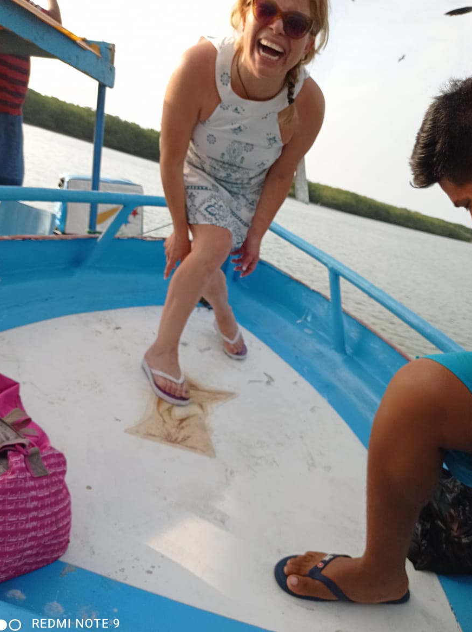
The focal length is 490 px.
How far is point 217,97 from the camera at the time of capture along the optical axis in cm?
148

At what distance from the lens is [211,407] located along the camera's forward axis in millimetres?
1521

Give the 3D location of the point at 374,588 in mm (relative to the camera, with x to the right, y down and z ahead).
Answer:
(256, 501, 908)

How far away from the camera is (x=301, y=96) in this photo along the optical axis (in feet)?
5.07

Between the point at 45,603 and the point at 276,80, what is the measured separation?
1389 mm

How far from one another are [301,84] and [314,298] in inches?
33.5

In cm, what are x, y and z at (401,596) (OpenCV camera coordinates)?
(32, 53, 94)

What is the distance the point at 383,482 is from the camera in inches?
32.7

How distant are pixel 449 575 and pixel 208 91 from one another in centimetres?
138

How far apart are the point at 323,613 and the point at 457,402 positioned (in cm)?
48

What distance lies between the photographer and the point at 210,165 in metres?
1.62

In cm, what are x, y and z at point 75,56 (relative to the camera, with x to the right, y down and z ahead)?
(-60, -97, 185)

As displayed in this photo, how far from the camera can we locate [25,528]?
78cm

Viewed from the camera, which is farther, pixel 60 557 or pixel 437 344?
pixel 437 344

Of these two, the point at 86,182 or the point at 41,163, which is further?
the point at 41,163

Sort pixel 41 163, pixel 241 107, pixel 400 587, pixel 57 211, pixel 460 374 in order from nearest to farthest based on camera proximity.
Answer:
pixel 460 374 < pixel 400 587 < pixel 241 107 < pixel 57 211 < pixel 41 163

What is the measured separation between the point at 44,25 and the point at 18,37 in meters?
0.54

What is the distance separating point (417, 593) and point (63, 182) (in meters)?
2.83

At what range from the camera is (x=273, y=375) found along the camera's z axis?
1777mm

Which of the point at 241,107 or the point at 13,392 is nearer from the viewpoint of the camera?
the point at 13,392

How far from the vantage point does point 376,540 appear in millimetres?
876

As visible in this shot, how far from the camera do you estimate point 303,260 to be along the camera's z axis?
4765 mm

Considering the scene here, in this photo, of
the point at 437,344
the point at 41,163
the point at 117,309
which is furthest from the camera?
the point at 41,163
